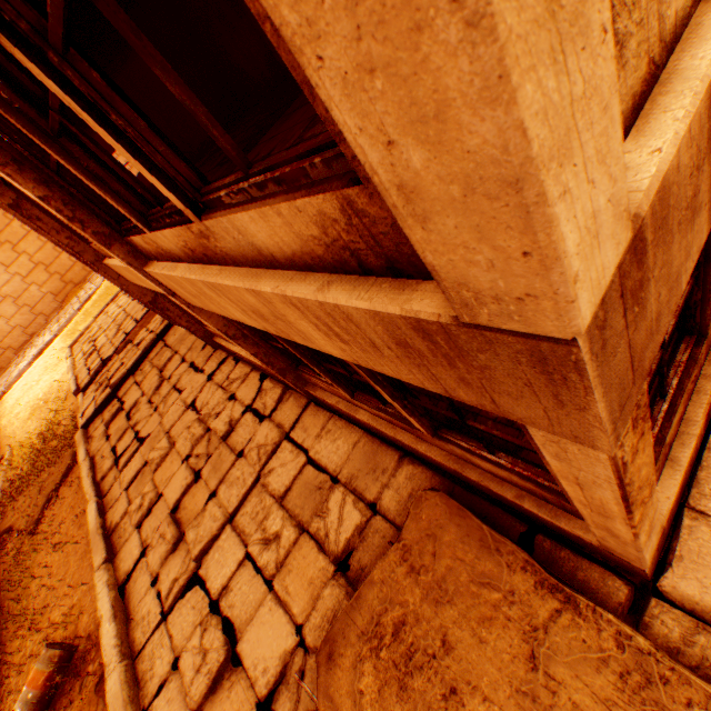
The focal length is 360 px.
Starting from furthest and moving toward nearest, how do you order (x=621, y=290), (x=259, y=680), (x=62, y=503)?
1. (x=62, y=503)
2. (x=259, y=680)
3. (x=621, y=290)

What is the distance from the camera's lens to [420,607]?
3322mm

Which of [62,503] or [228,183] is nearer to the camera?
[228,183]

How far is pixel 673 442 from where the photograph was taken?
3.02 meters

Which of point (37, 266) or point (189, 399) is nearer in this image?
point (189, 399)

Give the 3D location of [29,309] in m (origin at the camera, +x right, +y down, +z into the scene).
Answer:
(-30.70, -4.34, 33.47)

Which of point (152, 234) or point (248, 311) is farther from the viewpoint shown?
point (152, 234)

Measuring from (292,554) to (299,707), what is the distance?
1.54 meters

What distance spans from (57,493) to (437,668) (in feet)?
48.0

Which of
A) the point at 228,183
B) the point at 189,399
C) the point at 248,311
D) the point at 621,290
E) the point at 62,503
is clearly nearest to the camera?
the point at 621,290

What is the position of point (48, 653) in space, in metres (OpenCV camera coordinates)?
(-5.56, 5.40, 6.43)

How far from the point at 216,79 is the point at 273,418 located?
8.47m

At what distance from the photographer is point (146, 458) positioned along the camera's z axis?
9148 mm

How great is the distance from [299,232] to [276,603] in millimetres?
5066

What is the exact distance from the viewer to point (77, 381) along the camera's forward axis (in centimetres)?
1769

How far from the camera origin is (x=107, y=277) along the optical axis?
12.3m

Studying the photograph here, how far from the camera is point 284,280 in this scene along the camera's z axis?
180 cm

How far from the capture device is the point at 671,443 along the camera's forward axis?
2.99 metres

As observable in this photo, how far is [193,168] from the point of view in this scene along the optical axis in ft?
6.11

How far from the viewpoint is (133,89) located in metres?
11.7

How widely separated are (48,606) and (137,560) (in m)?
4.27

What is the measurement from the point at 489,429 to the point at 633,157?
2.05 m

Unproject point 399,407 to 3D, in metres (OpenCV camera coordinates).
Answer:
(0.42, 0.49, 3.39)
